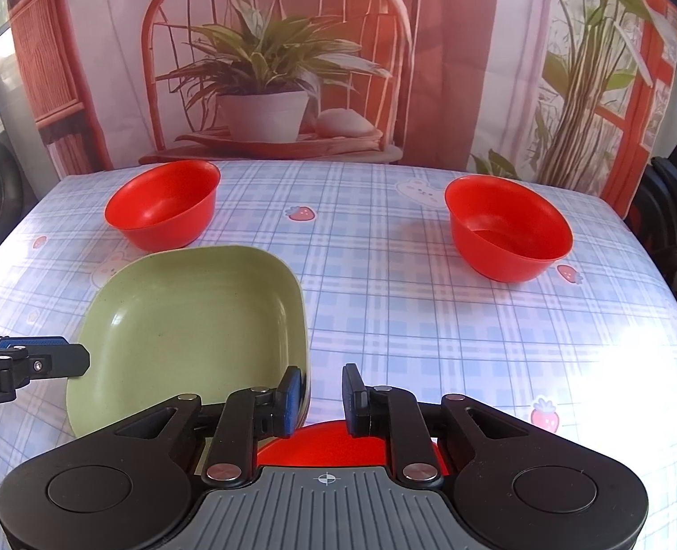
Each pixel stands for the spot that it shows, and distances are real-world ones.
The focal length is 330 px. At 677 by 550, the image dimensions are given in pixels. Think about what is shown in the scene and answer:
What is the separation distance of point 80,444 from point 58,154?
0.758m

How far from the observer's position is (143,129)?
19.16 inches

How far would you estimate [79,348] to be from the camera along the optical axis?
14.1 cm

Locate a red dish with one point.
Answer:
[338,444]

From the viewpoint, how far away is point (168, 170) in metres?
0.313

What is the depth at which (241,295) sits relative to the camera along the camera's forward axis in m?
0.193

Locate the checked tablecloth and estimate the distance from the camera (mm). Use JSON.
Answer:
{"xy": [383, 324], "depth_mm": 238}

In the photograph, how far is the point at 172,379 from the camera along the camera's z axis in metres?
0.167

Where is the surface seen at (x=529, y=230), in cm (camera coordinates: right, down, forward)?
(18.4, -4.5, 28.2)

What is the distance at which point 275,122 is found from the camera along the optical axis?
1.579 ft

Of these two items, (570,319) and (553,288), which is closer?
(570,319)

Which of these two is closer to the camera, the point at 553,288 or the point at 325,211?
the point at 553,288

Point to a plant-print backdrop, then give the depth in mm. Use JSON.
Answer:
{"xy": [267, 74], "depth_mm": 424}

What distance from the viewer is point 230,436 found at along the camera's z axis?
2.55 inches

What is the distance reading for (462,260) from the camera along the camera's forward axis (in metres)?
0.284

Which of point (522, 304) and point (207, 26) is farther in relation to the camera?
point (207, 26)

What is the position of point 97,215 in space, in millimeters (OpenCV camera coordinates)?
(-309, -83, 344)

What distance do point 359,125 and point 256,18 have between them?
0.234m

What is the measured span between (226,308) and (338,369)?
8.2 centimetres

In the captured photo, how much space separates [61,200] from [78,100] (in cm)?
21.4
